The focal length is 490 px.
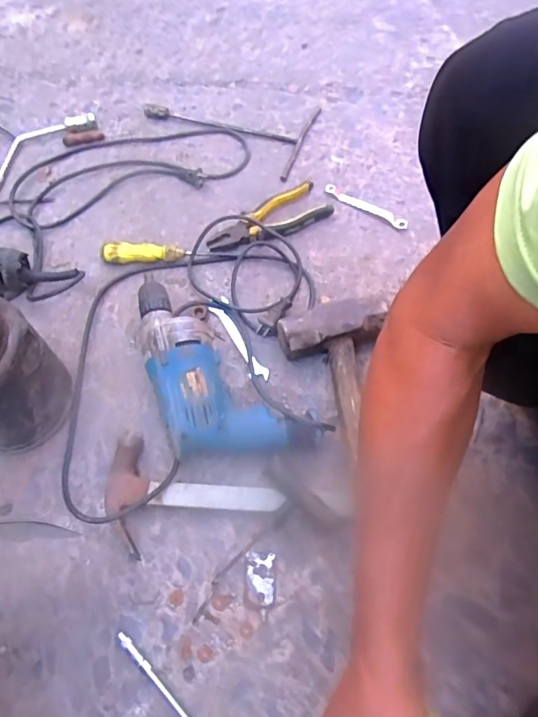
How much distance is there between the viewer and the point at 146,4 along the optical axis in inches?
41.01

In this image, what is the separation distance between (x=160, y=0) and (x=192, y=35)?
157mm

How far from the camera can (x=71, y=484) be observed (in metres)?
0.576

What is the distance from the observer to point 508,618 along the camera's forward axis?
0.514 m

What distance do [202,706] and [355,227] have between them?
0.632 metres

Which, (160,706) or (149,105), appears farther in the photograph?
(149,105)

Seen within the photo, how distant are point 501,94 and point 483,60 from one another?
0.030 meters

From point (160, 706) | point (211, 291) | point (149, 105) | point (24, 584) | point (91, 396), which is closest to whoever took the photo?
point (160, 706)

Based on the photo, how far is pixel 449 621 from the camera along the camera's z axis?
520 mm

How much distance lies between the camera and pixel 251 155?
2.667 feet

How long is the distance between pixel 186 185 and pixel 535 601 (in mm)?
729

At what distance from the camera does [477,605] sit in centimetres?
52.4

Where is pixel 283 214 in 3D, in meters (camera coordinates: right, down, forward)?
(0.022, -0.223, 0.757)

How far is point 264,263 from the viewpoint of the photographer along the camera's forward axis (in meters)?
0.706

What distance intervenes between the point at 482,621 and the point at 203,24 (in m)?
1.138

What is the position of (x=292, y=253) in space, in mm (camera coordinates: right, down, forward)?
(34, -152, 707)

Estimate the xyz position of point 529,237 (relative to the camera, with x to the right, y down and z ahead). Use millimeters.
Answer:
(129, -60, 240)

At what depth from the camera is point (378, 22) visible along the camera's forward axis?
3.199 ft

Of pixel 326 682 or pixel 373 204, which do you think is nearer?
pixel 326 682

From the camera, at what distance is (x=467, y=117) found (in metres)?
0.303

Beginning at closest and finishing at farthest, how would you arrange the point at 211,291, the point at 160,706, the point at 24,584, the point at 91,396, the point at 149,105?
1. the point at 160,706
2. the point at 24,584
3. the point at 91,396
4. the point at 211,291
5. the point at 149,105

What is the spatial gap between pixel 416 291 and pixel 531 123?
0.388 feet

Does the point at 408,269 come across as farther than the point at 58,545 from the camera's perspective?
Yes
